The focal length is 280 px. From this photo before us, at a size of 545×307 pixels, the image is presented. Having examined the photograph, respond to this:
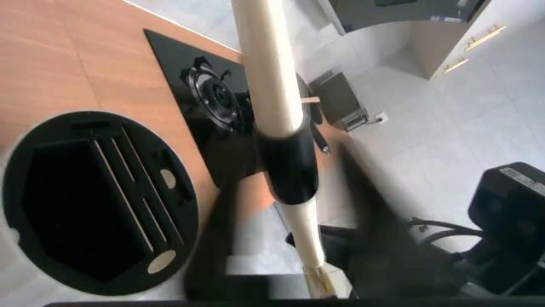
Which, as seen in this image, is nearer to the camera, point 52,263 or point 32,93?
point 52,263

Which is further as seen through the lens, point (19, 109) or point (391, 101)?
point (391, 101)

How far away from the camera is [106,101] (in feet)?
1.577

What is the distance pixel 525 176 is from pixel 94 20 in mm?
697

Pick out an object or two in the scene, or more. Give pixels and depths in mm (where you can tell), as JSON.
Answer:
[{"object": "black cooktop", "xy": [213, 86], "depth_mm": 775}, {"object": "black band", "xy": [285, 162]}]

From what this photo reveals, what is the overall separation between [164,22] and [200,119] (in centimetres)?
32.2

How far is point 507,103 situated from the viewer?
176.3 cm

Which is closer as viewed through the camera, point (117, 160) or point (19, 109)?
point (117, 160)

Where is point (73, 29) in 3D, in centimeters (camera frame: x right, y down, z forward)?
(-35.3, -22.5, 49.0)

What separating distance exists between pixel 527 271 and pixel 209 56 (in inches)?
34.31

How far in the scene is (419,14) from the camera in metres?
0.944

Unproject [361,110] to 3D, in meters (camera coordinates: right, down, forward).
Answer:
(0.564, -0.281, 1.726)

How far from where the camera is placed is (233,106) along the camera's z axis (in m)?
0.811

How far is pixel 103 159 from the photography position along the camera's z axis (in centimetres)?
19.7

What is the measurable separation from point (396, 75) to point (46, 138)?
2.203 m

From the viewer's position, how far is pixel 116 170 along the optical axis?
20.1 centimetres

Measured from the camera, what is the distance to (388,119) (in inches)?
80.39

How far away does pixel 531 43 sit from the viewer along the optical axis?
65.82 inches
